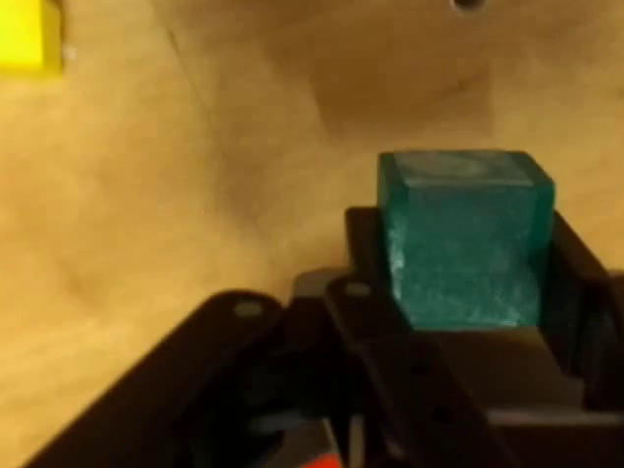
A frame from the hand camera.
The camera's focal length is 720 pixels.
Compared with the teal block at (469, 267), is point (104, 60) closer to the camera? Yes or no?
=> no
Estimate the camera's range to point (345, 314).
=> 11.8 centimetres
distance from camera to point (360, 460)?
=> 10.5 centimetres
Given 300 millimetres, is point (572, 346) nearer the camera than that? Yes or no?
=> yes
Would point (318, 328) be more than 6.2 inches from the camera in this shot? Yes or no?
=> no
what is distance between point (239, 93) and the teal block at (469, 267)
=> 8.9 centimetres
